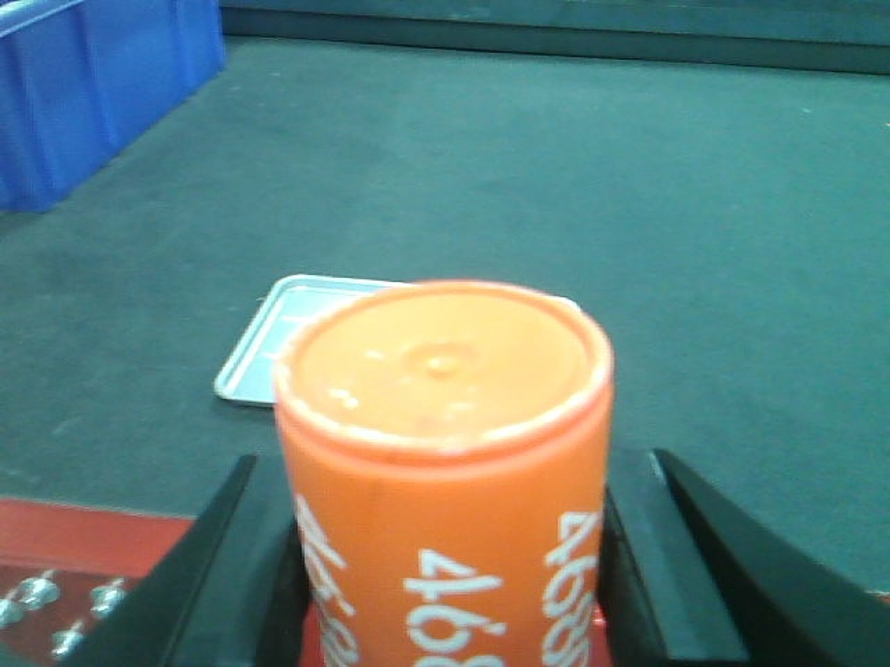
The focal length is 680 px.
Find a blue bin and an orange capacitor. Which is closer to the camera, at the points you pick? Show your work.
Blue bin: pixel (93, 70), depth ≈ 66.1 cm
Orange capacitor: pixel (442, 409), depth ≈ 7.7 cm
Compare the depths: 7.7 < 66.1
Closer: orange capacitor
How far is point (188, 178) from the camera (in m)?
0.696
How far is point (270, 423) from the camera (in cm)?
42.5
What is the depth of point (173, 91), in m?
0.823
